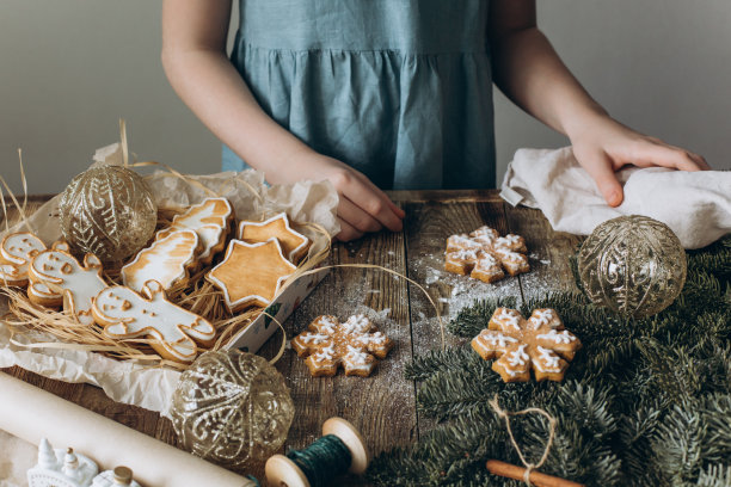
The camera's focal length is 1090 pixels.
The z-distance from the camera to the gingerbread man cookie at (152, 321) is 80.4 cm.
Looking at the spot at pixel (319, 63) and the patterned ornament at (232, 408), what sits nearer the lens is the patterned ornament at (232, 408).
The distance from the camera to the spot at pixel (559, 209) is 96.6 cm.
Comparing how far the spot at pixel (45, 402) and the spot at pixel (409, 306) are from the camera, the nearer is the spot at pixel (45, 402).
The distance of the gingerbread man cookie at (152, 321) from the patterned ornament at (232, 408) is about 12.9 cm.
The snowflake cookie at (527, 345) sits 77.3 cm from the camera.
